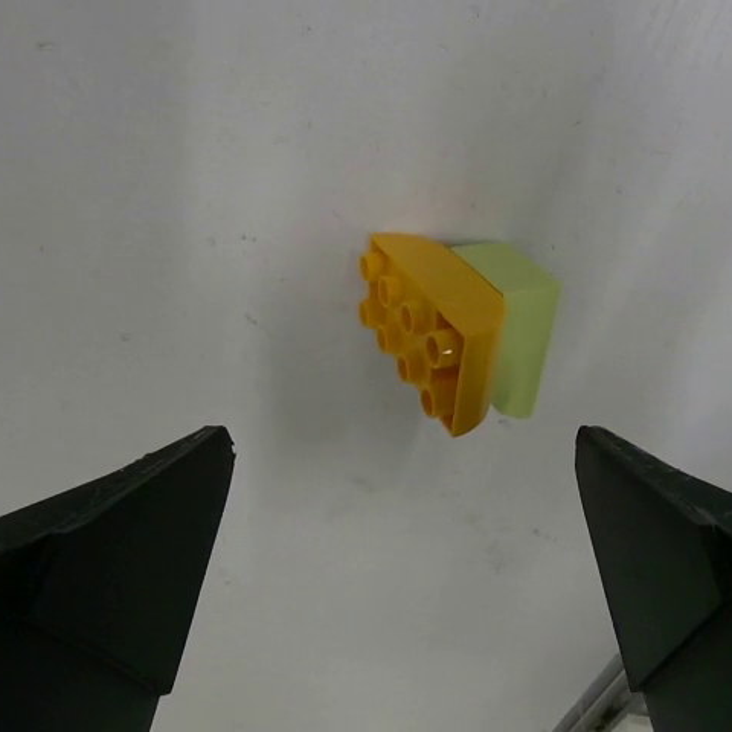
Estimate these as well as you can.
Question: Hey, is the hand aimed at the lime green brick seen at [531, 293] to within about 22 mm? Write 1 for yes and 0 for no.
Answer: 0

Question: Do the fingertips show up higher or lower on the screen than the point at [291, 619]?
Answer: In the frame, the fingertips appear higher than the point at [291, 619].

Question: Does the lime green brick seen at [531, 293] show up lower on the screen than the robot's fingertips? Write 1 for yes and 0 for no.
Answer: 0.

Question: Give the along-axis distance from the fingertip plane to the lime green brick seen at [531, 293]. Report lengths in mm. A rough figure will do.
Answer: 37 mm from the fingertips.

